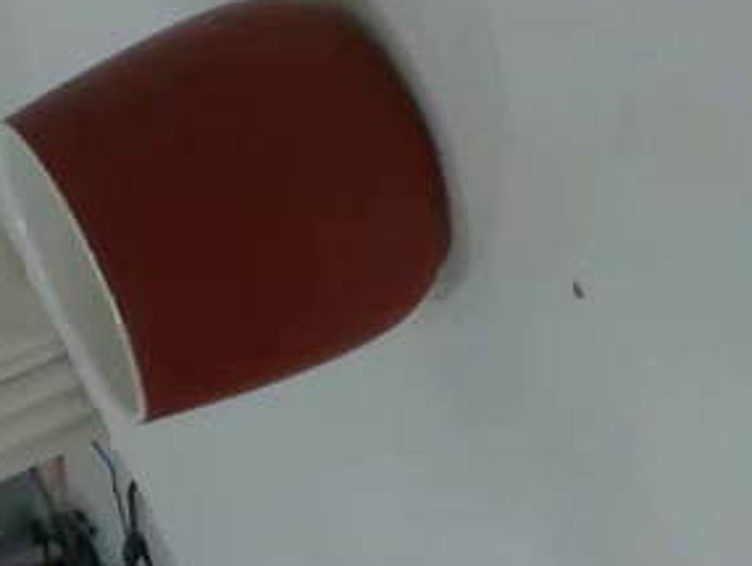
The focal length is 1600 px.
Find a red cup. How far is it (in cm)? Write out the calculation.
Position in the image: (227, 196)
Edge pixels: (151, 41), (307, 366)
Span in pixels = sqrt((307 - 151)^2 + (366 - 41)^2) = 361 px
True span ≈ 8.8 cm
Distance from the camera = focal length * true span / span in pixels = 1600 * 8.8 / 361 = 39.0 cm
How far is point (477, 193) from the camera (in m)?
0.379
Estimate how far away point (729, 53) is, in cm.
27.2
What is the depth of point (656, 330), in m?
0.333
